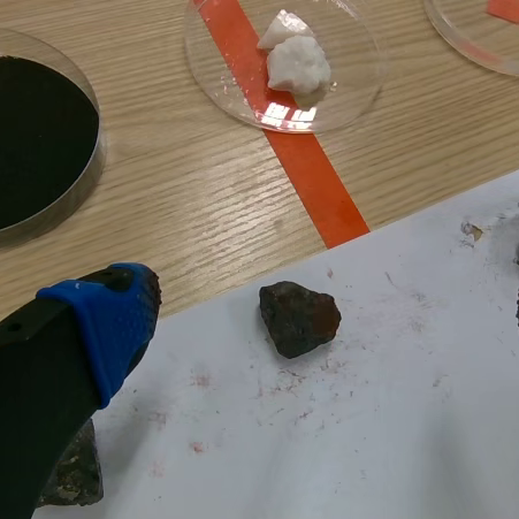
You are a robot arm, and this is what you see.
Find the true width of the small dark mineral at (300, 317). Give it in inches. 1.0
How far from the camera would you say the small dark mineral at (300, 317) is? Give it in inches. 5.8
